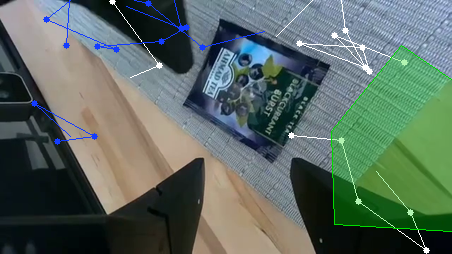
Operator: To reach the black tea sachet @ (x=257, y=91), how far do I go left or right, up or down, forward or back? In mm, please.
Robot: Approximately 8 mm to the right, 26 mm up and 47 mm forward.
